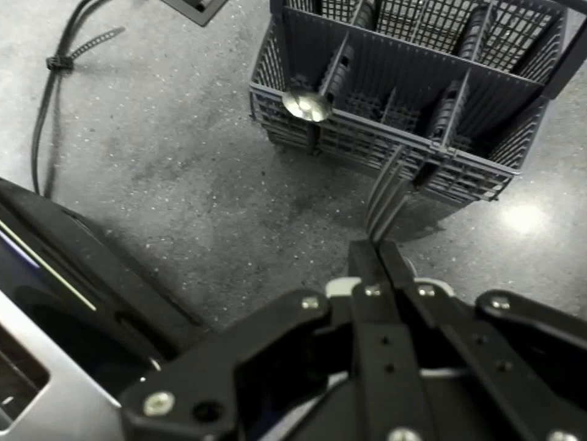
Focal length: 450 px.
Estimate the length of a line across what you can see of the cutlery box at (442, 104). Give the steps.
Real size ≈ 23.3 cm
Edges: (249, 104), (548, 104)
Apparent size = 548 - 249 = 299 px
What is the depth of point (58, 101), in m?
0.502
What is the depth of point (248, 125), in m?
0.477
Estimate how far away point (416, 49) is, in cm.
35.2
